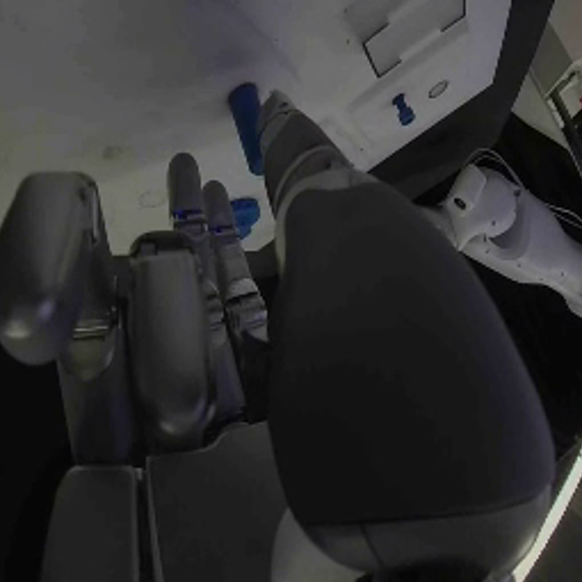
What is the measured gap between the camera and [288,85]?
0.161m

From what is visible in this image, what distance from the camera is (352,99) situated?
21.5 centimetres

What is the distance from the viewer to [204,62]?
11.9 centimetres

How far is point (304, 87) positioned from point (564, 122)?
170.5 cm

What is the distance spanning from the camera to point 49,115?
0.317 ft

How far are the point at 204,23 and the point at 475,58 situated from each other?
0.259m

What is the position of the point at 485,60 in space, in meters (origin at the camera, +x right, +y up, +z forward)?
(0.197, 0.181, 0.234)

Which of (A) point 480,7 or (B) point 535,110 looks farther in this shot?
(B) point 535,110

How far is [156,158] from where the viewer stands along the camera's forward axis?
16.0 centimetres

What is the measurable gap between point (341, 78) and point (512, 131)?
136.3cm

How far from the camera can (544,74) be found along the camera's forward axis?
987 millimetres

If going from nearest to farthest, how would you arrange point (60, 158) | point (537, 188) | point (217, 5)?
point (217, 5), point (60, 158), point (537, 188)

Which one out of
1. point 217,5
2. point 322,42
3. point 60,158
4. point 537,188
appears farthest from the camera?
point 537,188

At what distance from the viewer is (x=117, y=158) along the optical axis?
0.143 m

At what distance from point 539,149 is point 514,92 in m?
1.062

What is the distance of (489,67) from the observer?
0.826ft

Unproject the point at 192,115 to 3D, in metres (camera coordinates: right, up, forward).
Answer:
(-0.052, 0.072, 0.145)

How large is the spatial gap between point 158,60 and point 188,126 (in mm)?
46

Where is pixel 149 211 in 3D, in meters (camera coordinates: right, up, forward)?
(-0.114, 0.049, 0.229)

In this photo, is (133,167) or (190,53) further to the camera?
(133,167)

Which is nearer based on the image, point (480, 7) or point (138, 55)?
point (138, 55)

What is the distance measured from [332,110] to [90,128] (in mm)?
171

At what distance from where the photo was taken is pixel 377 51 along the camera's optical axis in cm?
14.5
